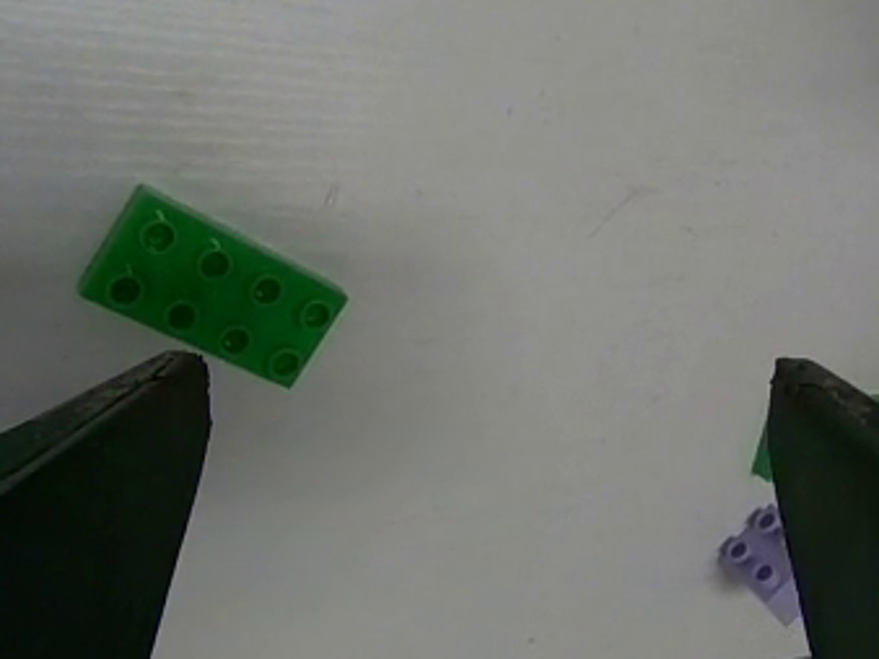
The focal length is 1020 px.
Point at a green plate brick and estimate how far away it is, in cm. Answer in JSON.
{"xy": [180, 273], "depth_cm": 26.4}
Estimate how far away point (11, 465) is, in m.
0.10
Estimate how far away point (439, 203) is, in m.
0.30
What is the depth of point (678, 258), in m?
0.35
